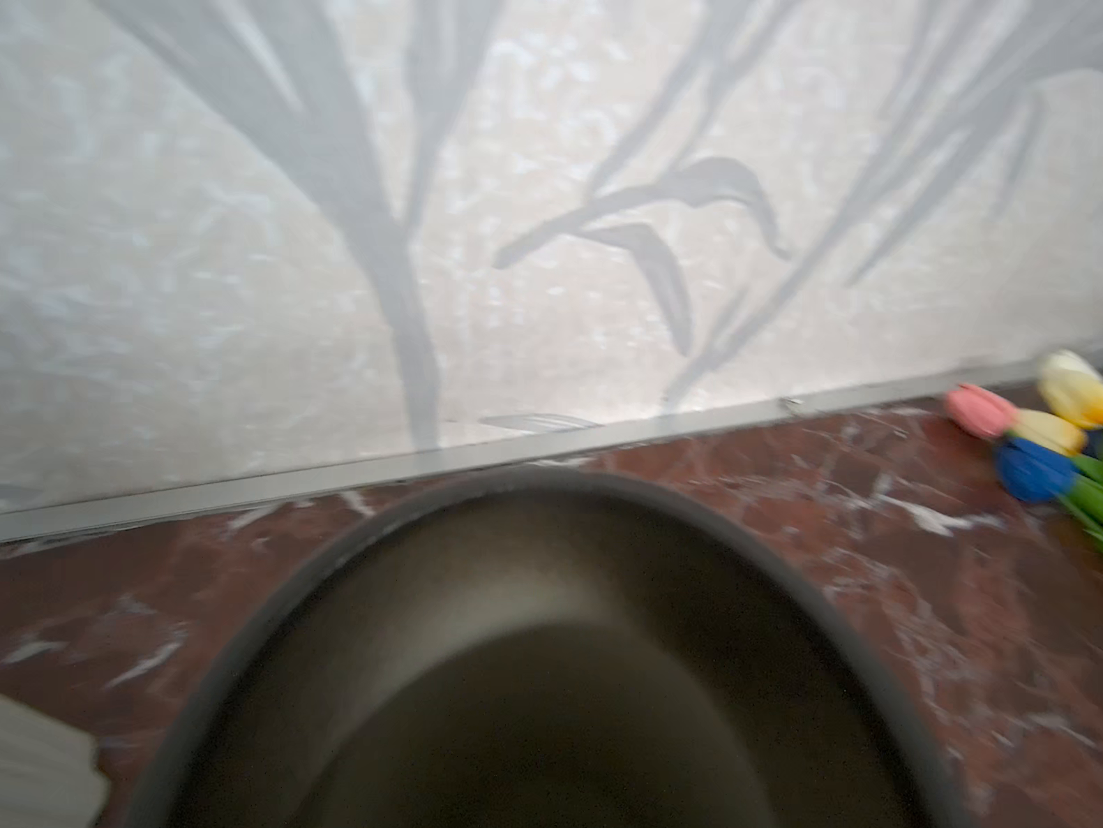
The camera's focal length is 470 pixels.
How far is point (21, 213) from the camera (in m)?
0.209
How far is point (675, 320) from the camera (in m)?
0.350
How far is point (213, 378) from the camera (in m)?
0.285
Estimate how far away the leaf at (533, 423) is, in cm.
39.6
